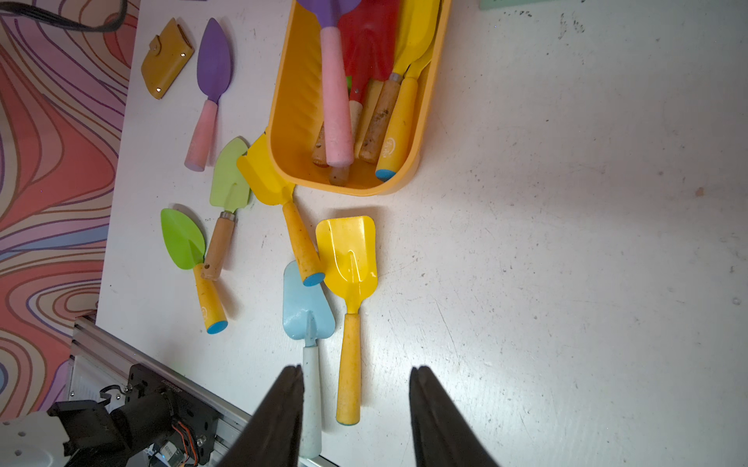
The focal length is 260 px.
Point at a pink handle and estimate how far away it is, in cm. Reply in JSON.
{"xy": [201, 141], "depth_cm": 37.7}
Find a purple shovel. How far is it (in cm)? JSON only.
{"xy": [214, 55], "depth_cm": 39.9}
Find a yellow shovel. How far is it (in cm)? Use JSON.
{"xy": [271, 188], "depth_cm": 35.2}
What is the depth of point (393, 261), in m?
0.290
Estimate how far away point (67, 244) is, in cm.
50.1
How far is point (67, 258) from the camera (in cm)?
50.4
